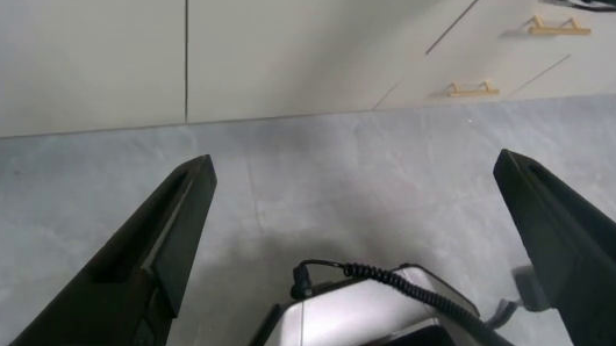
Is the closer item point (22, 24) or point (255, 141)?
point (22, 24)

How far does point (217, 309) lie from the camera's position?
700mm

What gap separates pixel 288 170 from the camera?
82.7cm

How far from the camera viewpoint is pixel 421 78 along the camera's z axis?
2.525ft

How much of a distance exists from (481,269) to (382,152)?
0.378 metres

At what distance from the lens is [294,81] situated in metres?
0.639

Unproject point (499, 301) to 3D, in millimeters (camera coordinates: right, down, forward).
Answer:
(467, 314, 887)

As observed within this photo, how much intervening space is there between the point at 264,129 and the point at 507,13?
0.512m

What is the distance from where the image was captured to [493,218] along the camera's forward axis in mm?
964

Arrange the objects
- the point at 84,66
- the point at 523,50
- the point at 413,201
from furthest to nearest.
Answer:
1. the point at 413,201
2. the point at 523,50
3. the point at 84,66

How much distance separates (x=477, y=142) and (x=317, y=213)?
53.9 centimetres

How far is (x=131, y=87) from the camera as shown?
1.736ft

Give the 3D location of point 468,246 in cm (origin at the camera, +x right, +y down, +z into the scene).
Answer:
(39.8, 18.2, 90.9)

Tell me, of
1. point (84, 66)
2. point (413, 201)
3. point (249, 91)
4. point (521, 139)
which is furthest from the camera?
point (521, 139)

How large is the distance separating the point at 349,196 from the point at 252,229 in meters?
0.229

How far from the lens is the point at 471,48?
2.287 ft

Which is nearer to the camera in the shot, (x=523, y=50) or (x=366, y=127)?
(x=523, y=50)

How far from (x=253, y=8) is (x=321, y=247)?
0.503 meters

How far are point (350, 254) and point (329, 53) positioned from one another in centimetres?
42.8

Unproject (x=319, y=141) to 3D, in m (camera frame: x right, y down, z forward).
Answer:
(0.026, -0.074, 0.875)

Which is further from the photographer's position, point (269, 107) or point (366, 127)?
point (366, 127)

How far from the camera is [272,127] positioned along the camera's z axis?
33.48 inches

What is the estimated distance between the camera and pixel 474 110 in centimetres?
108.2
